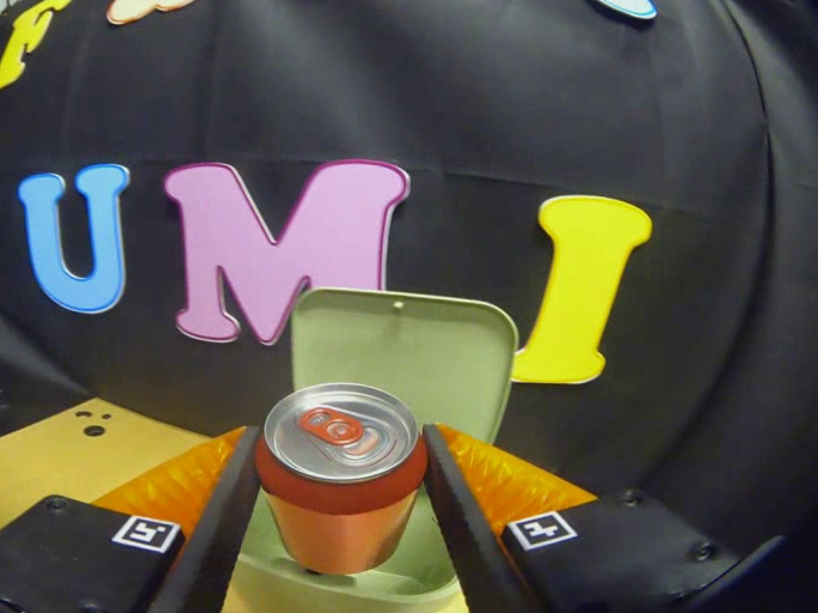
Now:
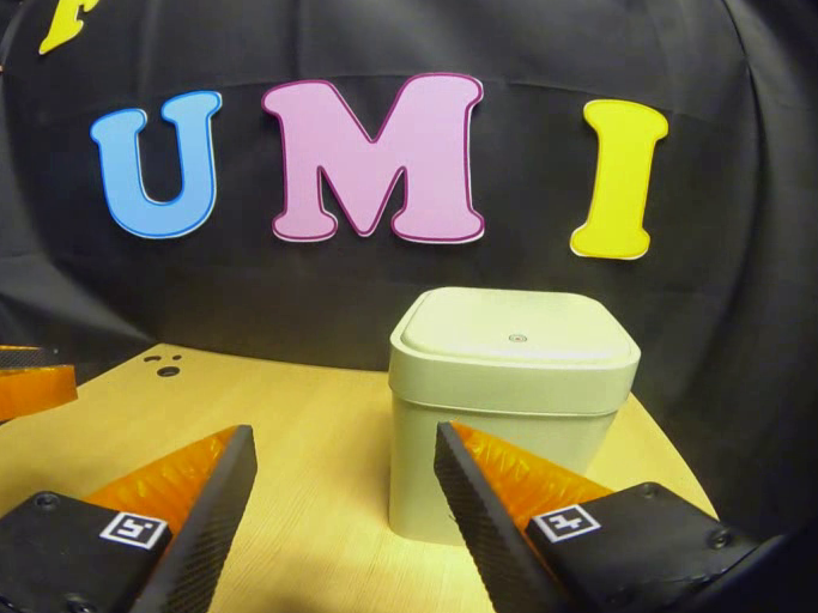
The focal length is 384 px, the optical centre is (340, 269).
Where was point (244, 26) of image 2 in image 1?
[158, 89]
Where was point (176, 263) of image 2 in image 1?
[99, 335]
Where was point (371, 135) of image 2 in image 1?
[274, 236]
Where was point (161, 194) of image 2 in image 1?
[77, 269]
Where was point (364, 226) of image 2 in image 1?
[266, 335]
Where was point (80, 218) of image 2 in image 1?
[15, 274]
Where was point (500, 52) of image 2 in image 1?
[439, 127]
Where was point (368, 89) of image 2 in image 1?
[274, 177]
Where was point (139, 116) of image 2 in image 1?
[57, 183]
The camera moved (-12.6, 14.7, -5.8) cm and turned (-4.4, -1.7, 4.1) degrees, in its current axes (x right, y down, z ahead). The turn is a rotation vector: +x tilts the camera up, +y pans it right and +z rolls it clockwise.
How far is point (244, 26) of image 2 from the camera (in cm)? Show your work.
In image 1: (158, 89)
Lens distortion: too large to triangulate
Depth ~ 52.5 cm
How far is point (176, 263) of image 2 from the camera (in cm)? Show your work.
In image 1: (99, 335)
Lens distortion: too large to triangulate
Depth ~ 74.1 cm
